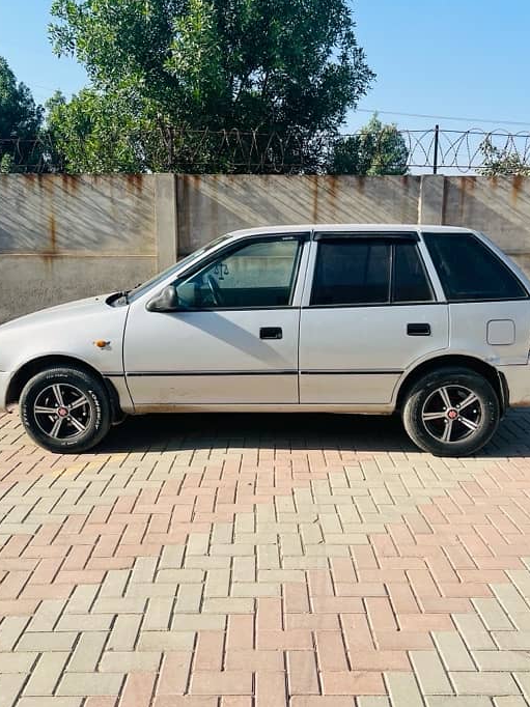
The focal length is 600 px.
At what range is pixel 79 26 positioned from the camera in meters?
13.8

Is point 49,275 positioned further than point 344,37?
No

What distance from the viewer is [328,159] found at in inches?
432

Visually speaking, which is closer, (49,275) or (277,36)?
(49,275)

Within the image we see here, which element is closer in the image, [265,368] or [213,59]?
[265,368]

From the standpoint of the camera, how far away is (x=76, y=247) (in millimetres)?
9948

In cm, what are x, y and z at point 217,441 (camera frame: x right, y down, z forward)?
(-41, 75, 517)

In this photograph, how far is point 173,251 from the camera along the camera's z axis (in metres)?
9.89

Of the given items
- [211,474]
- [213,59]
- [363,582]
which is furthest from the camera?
[213,59]

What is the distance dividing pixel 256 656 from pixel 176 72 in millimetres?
12488

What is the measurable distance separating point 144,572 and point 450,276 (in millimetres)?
3178

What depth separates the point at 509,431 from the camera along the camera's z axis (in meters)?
5.50

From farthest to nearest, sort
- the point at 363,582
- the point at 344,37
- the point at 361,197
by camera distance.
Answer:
1. the point at 344,37
2. the point at 361,197
3. the point at 363,582

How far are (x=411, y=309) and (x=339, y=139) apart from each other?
674 cm

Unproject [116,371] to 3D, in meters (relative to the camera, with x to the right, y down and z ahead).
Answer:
(-1.16, 0.14, 4.74)

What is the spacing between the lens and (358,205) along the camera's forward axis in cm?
994

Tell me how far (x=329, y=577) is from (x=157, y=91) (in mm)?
12850

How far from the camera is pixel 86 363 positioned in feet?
15.6

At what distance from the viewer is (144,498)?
4041 millimetres

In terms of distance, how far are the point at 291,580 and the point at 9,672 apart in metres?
1.34

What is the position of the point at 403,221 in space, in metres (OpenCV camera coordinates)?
(2.32, -2.21, 10.09)

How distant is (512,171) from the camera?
33.3 feet

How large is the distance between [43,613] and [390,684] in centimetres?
159
